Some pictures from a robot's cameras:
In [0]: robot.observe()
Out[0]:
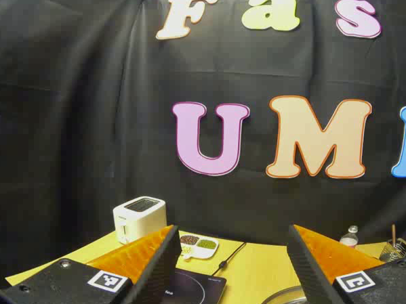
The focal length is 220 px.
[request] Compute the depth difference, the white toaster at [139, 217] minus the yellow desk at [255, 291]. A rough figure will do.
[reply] 18 centimeters
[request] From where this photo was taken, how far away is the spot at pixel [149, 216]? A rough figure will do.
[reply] 71 centimeters
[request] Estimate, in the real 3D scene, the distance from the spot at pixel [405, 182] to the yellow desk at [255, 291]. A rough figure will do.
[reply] 66 centimeters
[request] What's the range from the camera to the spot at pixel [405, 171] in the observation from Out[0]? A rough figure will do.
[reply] 50 centimeters
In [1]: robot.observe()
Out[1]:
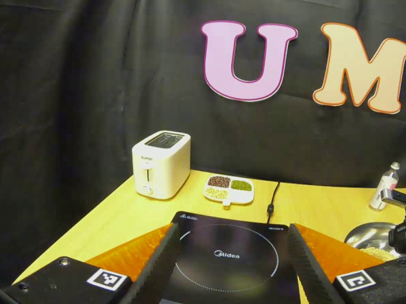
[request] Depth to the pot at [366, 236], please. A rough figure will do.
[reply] 35 centimeters
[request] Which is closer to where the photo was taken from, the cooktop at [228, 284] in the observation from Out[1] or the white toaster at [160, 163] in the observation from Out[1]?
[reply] The cooktop
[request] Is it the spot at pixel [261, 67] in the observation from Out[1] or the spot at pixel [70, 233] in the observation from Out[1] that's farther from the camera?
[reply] The spot at pixel [261, 67] in the observation from Out[1]
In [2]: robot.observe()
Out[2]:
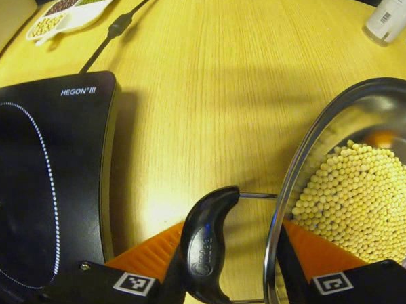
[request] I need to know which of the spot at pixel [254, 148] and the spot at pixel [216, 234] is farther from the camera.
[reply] The spot at pixel [254, 148]
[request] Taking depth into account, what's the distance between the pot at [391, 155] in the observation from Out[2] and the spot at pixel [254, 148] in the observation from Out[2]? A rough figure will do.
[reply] 15 centimeters
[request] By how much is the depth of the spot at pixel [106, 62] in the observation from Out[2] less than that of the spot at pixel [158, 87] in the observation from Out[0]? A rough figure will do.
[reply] 64 centimeters
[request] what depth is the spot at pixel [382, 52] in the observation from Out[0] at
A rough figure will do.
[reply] 47 centimeters
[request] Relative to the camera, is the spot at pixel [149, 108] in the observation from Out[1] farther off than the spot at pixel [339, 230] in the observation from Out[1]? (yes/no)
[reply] Yes
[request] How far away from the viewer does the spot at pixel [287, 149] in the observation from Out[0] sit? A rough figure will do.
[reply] 66 centimeters
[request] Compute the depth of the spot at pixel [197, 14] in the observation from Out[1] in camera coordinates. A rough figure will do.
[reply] 59 centimeters
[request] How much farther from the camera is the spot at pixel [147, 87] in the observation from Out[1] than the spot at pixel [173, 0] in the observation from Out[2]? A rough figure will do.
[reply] 49 centimeters
